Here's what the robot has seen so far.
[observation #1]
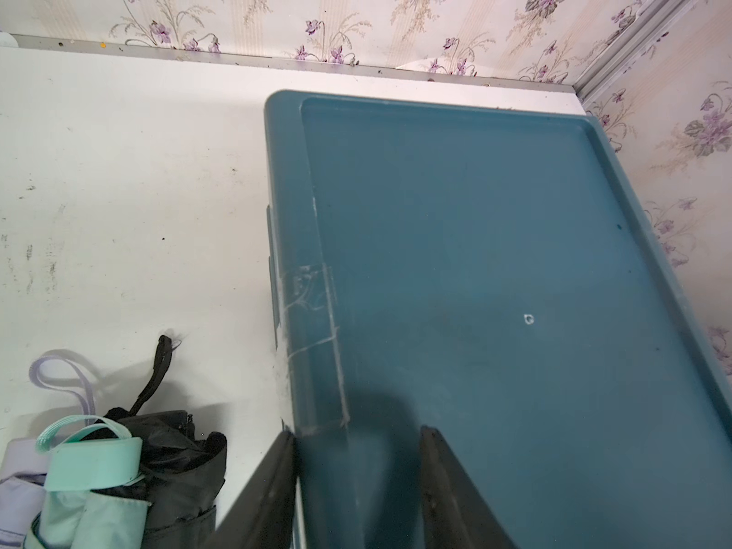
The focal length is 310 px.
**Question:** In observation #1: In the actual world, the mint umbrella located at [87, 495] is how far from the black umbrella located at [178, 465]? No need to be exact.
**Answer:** approx 5 centimetres

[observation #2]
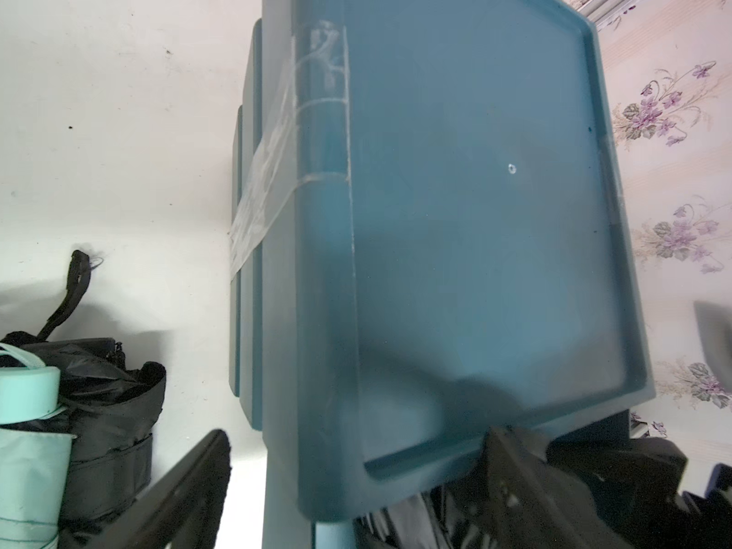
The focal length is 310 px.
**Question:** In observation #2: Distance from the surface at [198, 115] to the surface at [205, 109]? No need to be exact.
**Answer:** Best guess: 1 centimetre.

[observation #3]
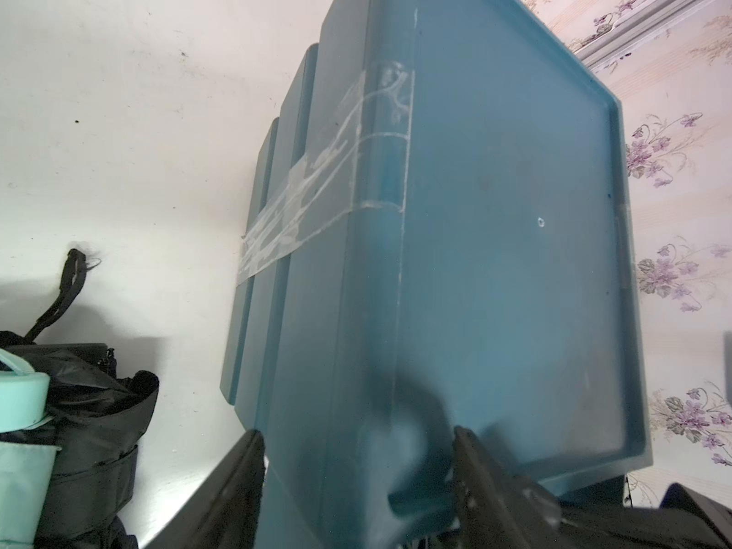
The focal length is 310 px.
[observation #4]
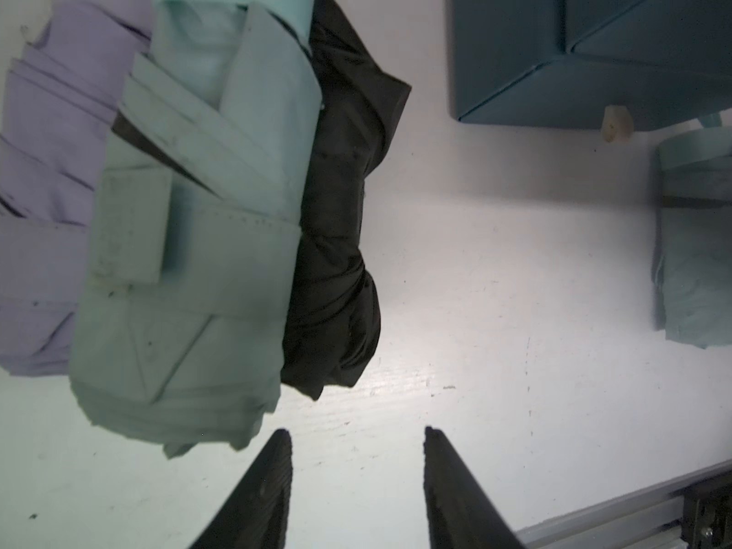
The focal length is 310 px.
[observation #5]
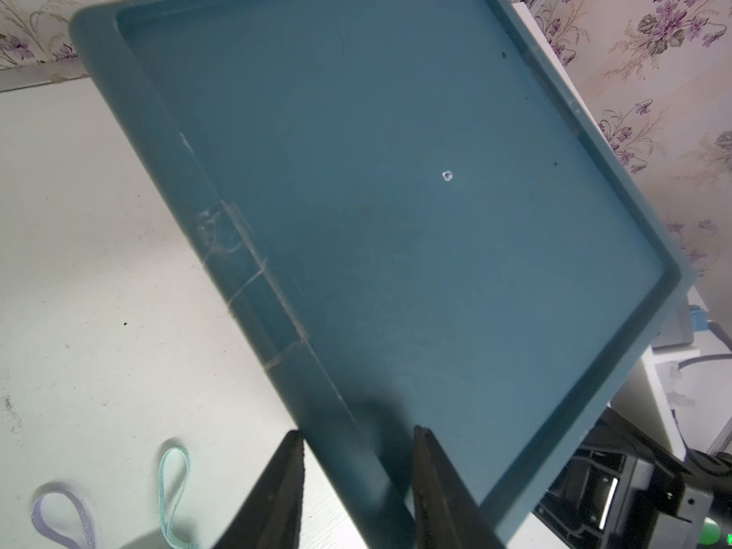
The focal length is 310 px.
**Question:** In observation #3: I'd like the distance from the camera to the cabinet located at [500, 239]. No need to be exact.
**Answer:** 13 centimetres, roughly.

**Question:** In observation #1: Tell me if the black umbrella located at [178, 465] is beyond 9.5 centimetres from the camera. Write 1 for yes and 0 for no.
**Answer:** 1

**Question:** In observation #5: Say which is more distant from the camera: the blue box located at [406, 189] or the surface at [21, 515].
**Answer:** Farther: the surface at [21, 515]

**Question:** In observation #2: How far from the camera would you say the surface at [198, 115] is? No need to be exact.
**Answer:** 29 centimetres, roughly.

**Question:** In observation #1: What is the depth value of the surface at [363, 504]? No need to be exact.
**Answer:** I'd estimate 9 centimetres.

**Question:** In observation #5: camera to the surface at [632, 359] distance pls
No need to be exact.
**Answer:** Somewhere near 13 centimetres.

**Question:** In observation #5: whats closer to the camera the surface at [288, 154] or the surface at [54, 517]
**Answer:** The surface at [288, 154] is closest.

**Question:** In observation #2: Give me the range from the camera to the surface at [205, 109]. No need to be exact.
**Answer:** Somewhere near 29 centimetres.

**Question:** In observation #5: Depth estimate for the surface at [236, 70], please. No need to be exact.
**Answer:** About 11 centimetres.

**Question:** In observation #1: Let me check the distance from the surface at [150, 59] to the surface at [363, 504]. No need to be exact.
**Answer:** Roughly 51 centimetres.

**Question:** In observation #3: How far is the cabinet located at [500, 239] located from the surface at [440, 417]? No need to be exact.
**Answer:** ~7 centimetres

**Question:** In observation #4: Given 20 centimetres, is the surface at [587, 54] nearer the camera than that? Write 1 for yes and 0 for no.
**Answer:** 1

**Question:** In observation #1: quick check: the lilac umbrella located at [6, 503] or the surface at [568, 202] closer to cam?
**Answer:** Closer: the surface at [568, 202]

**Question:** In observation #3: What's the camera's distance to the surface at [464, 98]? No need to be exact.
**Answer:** 12 centimetres, roughly.

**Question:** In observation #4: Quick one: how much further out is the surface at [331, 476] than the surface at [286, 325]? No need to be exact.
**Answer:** Roughly 8 centimetres.

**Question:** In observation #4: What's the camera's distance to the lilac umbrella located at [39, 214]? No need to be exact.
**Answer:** It's about 11 centimetres away.

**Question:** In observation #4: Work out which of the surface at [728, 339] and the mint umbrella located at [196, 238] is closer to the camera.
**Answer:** I'd say the mint umbrella located at [196, 238].

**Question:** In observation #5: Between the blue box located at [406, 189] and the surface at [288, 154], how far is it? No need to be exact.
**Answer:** Estimated: 5 centimetres.

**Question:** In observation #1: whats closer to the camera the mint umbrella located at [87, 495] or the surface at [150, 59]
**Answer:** That would be the mint umbrella located at [87, 495].

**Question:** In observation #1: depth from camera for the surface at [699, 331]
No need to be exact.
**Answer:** Roughly 15 centimetres.

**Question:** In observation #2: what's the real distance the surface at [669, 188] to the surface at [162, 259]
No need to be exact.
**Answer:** Straight line: 79 centimetres.

